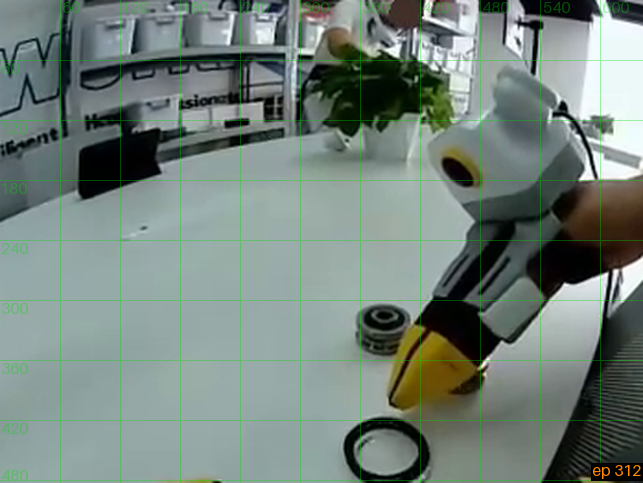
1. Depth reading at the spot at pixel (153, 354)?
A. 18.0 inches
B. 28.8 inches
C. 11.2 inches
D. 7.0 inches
C
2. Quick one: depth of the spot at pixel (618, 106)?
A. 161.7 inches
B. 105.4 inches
A
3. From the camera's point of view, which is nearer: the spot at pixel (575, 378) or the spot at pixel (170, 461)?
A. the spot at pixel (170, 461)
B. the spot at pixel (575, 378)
A
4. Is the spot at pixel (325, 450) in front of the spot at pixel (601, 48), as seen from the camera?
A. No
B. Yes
B
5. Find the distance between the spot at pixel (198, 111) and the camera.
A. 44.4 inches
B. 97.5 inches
B
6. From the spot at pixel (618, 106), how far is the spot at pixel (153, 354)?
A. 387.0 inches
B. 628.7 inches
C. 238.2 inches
C
